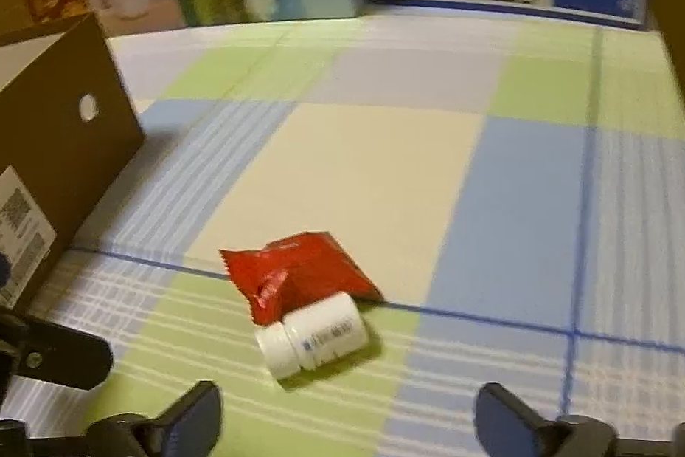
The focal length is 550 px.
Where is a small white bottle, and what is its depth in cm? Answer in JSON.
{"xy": [326, 330], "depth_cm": 24.4}
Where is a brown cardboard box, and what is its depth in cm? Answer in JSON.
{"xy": [26, 117], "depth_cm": 29.2}
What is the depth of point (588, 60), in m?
0.406
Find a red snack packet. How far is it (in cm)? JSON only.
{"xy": [301, 270], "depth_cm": 26.4}
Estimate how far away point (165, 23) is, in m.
0.572
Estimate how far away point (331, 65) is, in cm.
45.3
